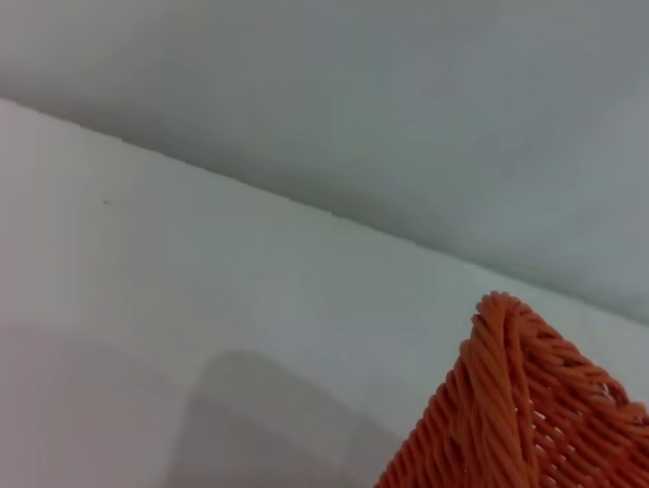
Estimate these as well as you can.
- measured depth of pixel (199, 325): 14.6 in
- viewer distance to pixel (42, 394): 12.0 in
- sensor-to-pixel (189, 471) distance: 12.6 in
